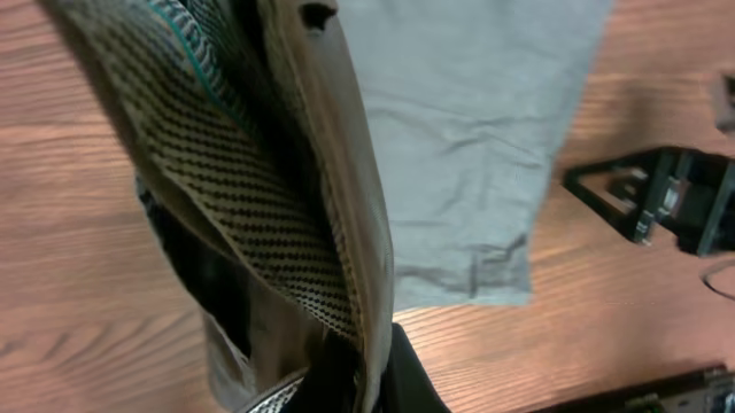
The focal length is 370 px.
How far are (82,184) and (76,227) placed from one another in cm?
3.5

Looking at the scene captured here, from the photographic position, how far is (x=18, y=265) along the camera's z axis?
0.904 feet

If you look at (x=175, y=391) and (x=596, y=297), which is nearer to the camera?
(x=175, y=391)

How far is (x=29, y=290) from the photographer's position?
0.28 meters

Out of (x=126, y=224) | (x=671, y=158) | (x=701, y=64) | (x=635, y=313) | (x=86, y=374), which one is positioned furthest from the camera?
(x=635, y=313)

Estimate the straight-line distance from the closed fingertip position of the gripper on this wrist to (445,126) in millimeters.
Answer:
248

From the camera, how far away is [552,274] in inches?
14.94

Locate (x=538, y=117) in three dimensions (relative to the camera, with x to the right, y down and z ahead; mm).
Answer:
(149, -79, 327)

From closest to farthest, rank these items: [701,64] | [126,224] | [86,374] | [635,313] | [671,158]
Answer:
1. [671,158]
2. [126,224]
3. [86,374]
4. [701,64]
5. [635,313]

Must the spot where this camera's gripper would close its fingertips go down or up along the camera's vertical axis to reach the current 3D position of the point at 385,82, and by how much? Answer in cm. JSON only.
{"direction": "up", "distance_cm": 13.2}

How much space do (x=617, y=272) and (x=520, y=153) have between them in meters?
0.19

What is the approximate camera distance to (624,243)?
1.272ft

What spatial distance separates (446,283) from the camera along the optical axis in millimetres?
356

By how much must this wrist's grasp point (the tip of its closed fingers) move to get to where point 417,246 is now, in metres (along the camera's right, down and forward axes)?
(0.045, 0.001, 0.243)

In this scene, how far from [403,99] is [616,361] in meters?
0.40

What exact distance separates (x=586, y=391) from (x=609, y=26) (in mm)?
399

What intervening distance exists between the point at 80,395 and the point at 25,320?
80mm

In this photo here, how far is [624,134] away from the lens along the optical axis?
350 millimetres

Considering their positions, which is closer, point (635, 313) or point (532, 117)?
point (532, 117)

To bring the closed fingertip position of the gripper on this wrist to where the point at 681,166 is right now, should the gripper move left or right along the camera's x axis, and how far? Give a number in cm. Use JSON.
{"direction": "right", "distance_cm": 20.0}

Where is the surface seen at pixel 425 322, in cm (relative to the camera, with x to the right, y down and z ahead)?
(5.5, 11.3, 36.4)

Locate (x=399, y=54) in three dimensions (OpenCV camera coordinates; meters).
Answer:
(0.024, -0.119, 0.288)

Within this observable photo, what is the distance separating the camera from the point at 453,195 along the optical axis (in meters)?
0.33

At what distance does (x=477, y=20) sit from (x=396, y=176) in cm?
13.9

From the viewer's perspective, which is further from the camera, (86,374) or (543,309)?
(543,309)

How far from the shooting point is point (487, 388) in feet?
1.33

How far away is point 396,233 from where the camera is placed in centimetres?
33.0
